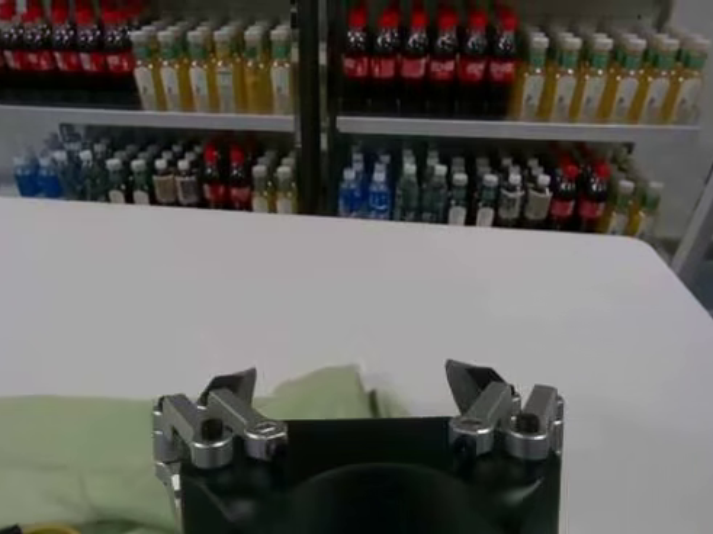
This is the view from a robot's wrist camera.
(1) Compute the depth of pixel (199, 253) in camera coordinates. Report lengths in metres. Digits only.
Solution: 0.523
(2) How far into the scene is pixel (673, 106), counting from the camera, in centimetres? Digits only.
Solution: 117.2
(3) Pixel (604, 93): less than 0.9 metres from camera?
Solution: nope
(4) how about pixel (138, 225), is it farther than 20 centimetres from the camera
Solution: yep
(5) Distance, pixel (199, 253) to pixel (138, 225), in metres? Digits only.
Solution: 0.111
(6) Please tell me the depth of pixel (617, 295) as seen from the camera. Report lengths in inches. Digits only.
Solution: 18.8
